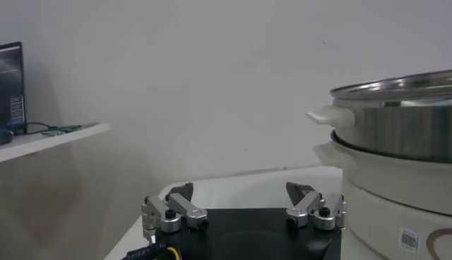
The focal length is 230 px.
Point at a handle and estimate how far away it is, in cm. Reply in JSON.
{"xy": [333, 116], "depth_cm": 30.3}
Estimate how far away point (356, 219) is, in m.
0.327
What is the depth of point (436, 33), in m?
0.559
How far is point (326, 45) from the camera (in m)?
0.596
